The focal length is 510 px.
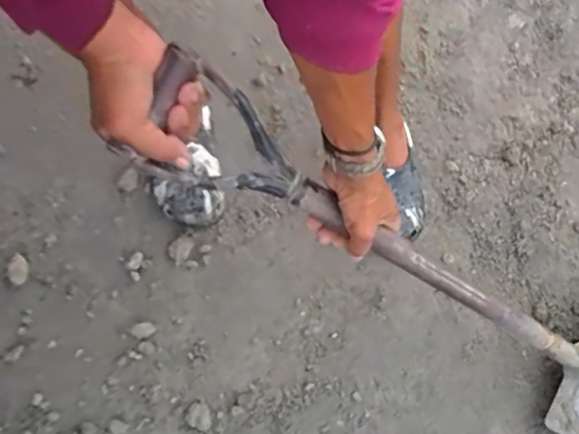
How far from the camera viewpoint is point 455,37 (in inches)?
40.95

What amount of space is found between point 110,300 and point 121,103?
55.6 centimetres

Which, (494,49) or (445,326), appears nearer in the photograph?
(445,326)

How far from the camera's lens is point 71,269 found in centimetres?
95.9

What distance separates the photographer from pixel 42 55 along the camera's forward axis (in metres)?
1.097

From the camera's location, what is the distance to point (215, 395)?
2.864ft

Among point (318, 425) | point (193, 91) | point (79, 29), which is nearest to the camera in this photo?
point (79, 29)

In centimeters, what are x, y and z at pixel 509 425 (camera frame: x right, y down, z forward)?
(36.7, 35.0, 80.0)

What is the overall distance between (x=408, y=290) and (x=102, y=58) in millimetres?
622

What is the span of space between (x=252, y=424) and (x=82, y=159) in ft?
1.852

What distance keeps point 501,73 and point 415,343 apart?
56.7cm

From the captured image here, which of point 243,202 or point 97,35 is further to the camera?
point 243,202

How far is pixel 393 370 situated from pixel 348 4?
2.243ft

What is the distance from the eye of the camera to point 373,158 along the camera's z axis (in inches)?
18.89

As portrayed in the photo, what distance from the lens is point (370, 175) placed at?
1.618ft

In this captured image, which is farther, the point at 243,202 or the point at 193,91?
the point at 243,202

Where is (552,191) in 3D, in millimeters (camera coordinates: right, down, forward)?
(487, -48, 891)

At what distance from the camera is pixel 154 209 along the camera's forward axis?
966 mm

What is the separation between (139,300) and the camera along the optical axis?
3.047 ft

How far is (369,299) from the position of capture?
897 mm

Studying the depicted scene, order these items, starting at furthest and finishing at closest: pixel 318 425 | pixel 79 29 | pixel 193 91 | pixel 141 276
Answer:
pixel 141 276 > pixel 318 425 > pixel 193 91 > pixel 79 29

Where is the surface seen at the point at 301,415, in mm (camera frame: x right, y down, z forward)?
(22, 332, 854)

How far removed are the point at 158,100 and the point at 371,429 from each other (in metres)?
0.623
